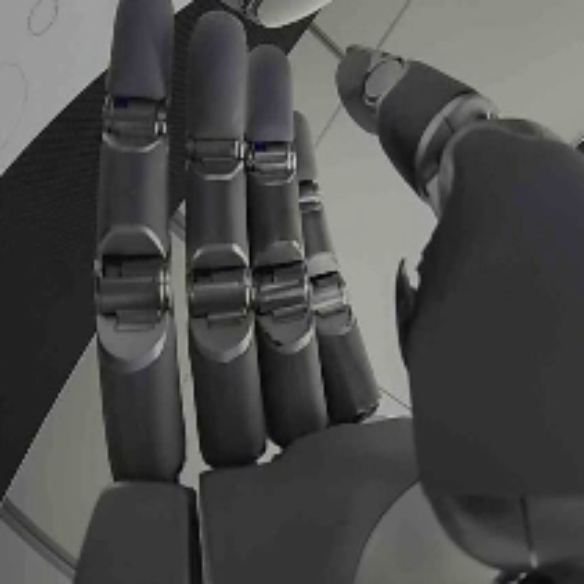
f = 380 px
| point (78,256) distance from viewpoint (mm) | 492 |
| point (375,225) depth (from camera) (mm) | 1273 |
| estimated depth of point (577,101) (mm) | 918 |
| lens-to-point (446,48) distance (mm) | 1056 |
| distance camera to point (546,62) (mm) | 910 |
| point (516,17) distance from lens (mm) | 893 |
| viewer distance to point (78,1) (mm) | 209 |
